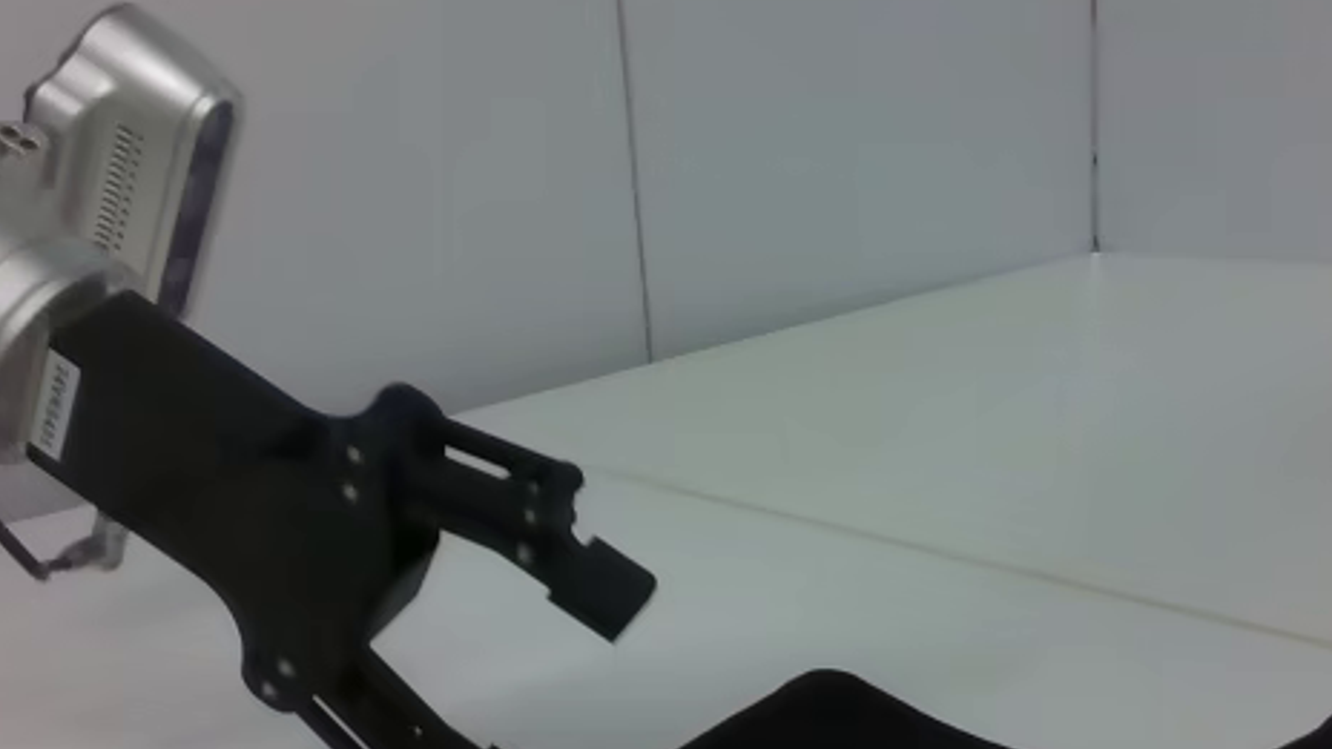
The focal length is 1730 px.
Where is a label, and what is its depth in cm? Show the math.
Pixel: (58, 388)
Endpoints: (44, 452), (65, 359)
Span in pixels = sqrt((65 - 44)^2 + (452 - 359)^2) = 95 px
Physical span: about 2.4 cm
Distance = focal length * physical span / span in pixels = 1730 * 2.4 / 95 = 43.7 cm
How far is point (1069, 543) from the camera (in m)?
0.651
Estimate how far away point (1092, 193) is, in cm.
127.7
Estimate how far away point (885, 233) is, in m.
1.170
